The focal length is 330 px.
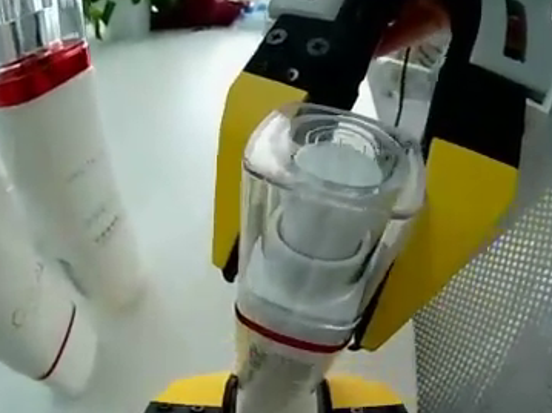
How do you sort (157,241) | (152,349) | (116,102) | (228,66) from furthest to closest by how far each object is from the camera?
(228,66) > (116,102) > (157,241) > (152,349)

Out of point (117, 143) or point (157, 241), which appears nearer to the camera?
point (157, 241)

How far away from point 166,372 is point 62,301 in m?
0.058

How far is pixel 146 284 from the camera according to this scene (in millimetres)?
168

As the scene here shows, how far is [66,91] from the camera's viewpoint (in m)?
0.088

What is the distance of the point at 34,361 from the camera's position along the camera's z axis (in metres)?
0.087

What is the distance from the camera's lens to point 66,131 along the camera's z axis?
0.093 metres

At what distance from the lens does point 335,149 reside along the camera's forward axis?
0.056 meters

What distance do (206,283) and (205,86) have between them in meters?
0.308

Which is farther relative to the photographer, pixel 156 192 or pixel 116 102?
pixel 116 102

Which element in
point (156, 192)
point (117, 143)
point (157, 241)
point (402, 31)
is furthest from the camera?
point (117, 143)

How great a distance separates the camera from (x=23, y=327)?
8.2cm

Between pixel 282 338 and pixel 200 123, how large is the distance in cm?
28.7

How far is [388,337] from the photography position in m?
0.065

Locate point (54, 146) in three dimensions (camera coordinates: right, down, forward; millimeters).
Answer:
(-74, -22, 91)

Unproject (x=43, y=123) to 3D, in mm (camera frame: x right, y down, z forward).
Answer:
(-75, -28, 84)

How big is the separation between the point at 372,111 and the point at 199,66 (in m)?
0.279

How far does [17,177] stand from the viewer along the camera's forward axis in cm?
8.8

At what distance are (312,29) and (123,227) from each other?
0.118 m

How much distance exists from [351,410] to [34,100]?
0.134 m

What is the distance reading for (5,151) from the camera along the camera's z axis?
8.0 cm

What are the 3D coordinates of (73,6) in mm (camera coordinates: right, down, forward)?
(-70, -72, 82)
